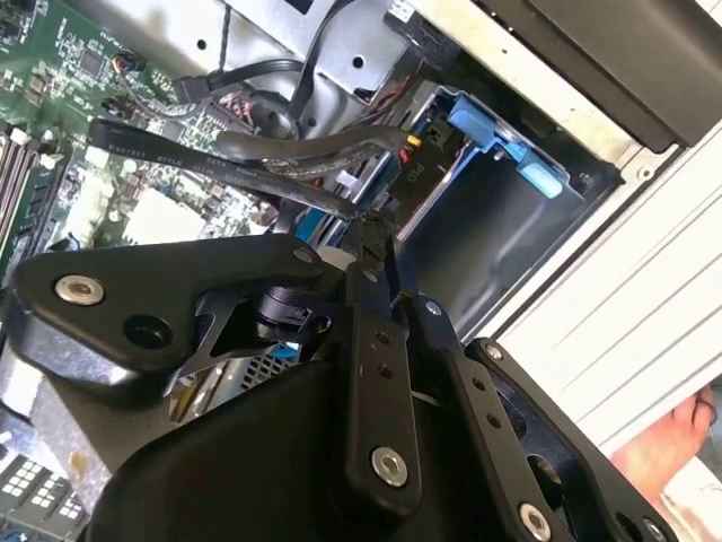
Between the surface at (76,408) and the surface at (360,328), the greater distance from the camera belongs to the surface at (360,328).
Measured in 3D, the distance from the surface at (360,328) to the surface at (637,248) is 32 cm.
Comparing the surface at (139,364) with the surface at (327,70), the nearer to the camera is the surface at (139,364).
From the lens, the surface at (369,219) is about 15 cm away.
